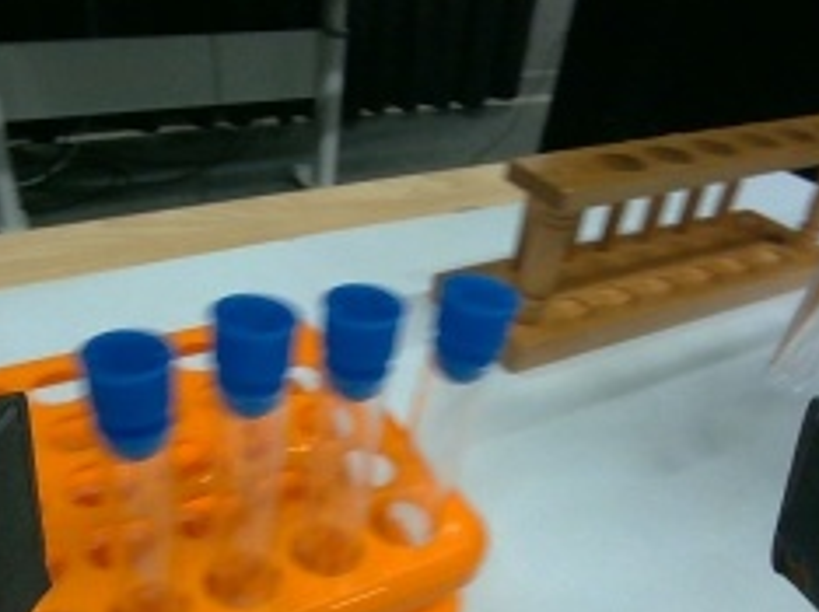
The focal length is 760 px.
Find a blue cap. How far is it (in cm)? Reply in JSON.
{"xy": [127, 354], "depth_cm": 13.0}
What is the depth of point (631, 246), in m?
0.413
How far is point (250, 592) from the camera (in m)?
0.176
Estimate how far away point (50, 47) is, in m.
1.506
